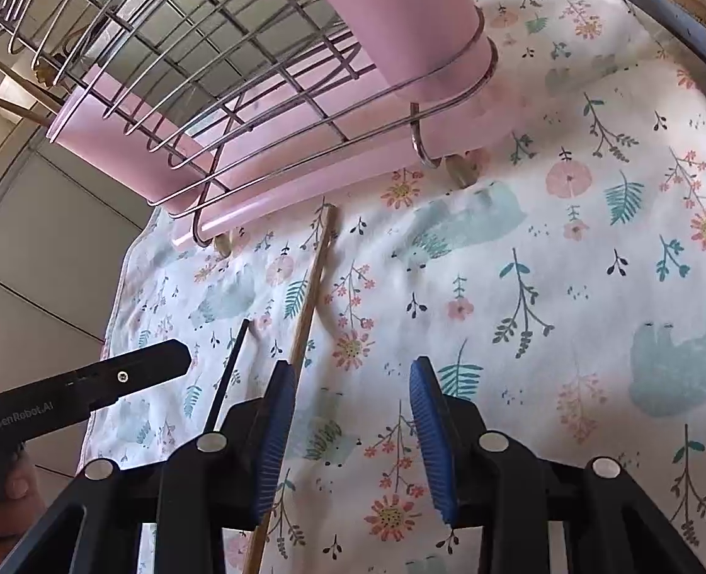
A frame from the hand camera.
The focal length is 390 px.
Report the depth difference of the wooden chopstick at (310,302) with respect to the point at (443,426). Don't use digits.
five inches

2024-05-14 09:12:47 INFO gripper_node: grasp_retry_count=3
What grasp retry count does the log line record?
The log line records a grasp retry count of 3.

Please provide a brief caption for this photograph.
Gripper near a pink dish rack

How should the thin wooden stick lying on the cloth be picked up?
It should be grasped gently near its middle so that it remains balanced.

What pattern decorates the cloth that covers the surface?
The cloth is printed with flowers, leafy sprigs and pale blue-green animal-like shapes.

